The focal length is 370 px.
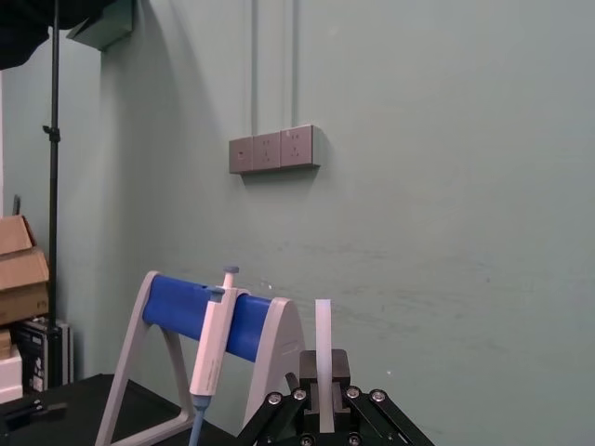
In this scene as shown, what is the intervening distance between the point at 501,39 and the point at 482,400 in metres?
0.623

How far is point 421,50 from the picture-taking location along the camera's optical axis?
0.693m

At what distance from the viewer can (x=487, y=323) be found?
62.8 cm

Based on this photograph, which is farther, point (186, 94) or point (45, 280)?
point (45, 280)

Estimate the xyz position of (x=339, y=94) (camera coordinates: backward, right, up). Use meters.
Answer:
(-0.800, 0.085, 0.295)

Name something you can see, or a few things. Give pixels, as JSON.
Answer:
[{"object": "rod", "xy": [323, 344]}]

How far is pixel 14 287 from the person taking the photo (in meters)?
1.536

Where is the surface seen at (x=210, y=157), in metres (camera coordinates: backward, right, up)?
(-1.053, -0.260, 0.206)

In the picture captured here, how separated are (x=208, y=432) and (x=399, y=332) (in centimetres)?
39.3

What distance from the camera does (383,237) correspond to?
2.438ft

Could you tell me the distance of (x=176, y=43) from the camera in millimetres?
1150

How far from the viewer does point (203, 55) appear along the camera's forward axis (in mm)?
1069

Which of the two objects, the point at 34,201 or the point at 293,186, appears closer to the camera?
the point at 293,186

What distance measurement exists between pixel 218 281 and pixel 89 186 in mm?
860

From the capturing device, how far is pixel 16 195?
2.090 metres

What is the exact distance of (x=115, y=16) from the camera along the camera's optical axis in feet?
4.137

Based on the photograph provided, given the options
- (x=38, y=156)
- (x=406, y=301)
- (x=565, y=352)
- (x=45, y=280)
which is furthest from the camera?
(x=38, y=156)

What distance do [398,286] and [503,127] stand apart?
0.341 meters
